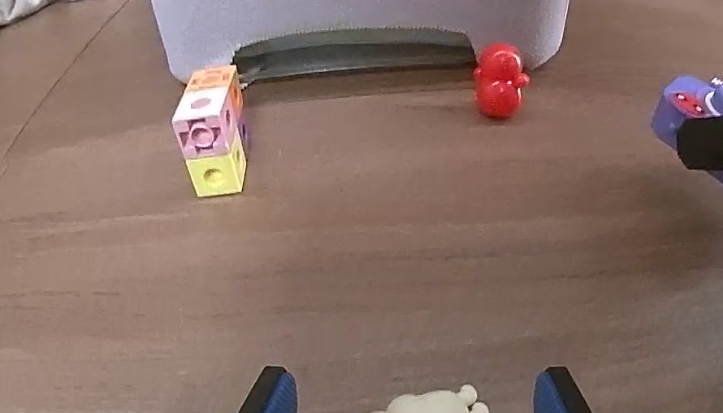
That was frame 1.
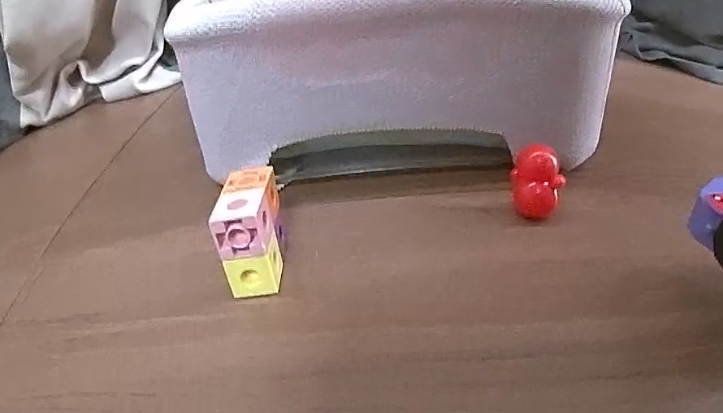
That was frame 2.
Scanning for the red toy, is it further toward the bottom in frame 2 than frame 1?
yes
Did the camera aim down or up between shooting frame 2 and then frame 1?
down
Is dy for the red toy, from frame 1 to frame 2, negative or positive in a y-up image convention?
negative
